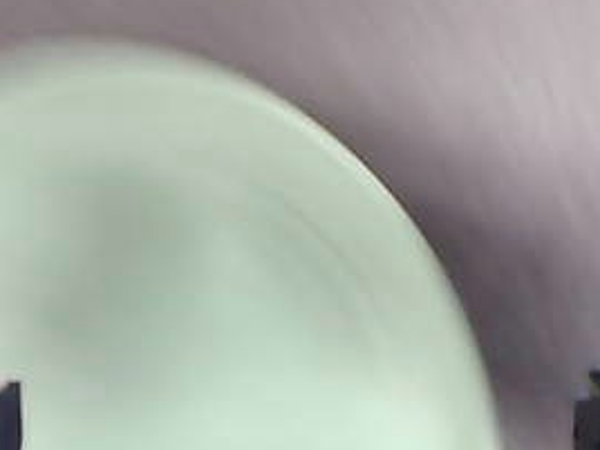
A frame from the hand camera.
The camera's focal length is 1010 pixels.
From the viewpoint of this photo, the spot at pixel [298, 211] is 28.0 cm away.
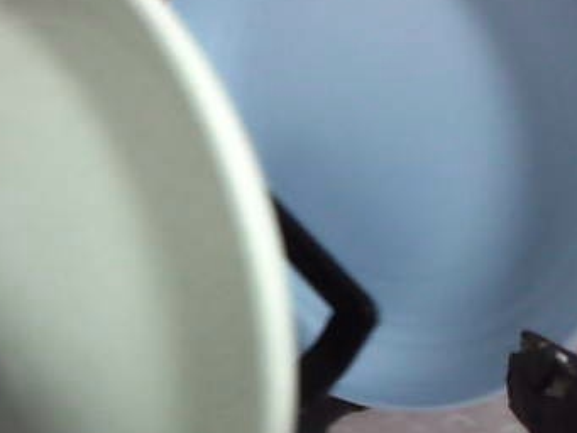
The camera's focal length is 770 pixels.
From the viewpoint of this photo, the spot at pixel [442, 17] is 27.3 cm away.
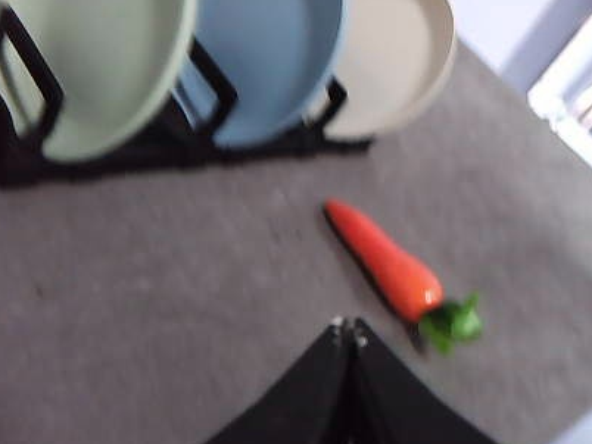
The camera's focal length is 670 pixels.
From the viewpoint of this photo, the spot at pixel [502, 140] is 91.7 cm away.
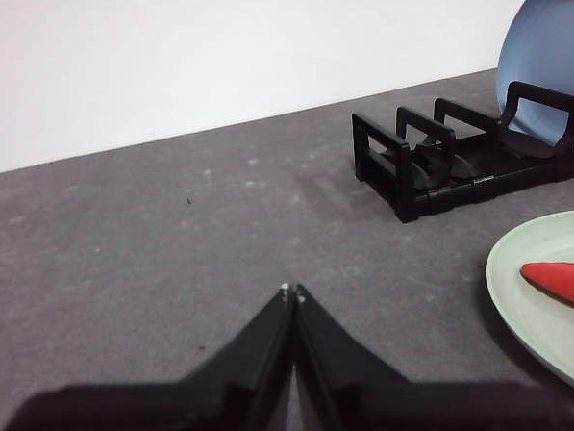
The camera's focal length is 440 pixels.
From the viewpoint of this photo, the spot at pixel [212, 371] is 8.3 cm away.
